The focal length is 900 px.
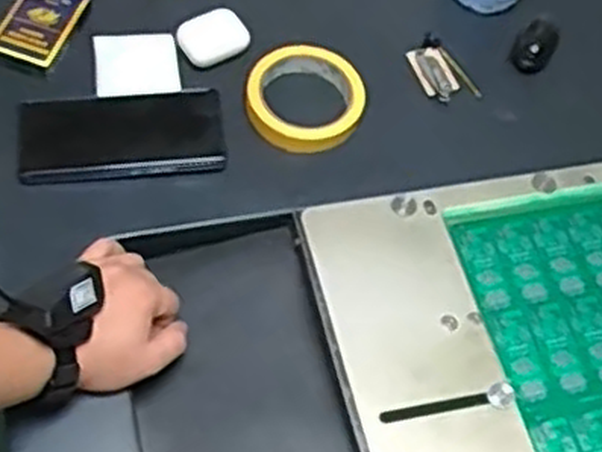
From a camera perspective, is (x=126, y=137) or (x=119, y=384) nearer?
(x=119, y=384)

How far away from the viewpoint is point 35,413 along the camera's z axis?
59.7cm

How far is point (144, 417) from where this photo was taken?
655 millimetres

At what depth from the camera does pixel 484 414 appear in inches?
25.29

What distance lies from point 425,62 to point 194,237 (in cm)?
26.1

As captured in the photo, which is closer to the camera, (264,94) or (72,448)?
(72,448)

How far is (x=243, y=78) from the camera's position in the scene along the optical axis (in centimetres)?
78.1

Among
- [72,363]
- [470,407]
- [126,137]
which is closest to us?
[72,363]

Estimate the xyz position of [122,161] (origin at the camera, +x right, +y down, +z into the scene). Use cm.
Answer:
(-14.5, -5.2, 71.5)

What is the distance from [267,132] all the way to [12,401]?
31.9 centimetres

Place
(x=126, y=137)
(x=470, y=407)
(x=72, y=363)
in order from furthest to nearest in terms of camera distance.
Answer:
1. (x=126, y=137)
2. (x=470, y=407)
3. (x=72, y=363)

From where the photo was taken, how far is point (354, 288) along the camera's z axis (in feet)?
2.232

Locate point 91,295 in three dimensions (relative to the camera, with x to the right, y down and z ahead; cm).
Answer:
(-13.8, 4.6, 58.4)

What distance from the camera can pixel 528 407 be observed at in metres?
0.649

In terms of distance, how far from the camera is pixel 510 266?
2.319 ft

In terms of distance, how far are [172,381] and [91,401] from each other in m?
0.069

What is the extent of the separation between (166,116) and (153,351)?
218mm

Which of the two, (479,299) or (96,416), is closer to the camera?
(96,416)

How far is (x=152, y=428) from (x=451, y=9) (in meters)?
0.470

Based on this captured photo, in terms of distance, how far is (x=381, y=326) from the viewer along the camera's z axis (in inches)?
26.18

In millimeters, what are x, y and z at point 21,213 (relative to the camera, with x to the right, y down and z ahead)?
(-221, -10, 694)

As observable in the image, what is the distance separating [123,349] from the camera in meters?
0.602

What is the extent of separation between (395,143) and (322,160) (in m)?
0.063
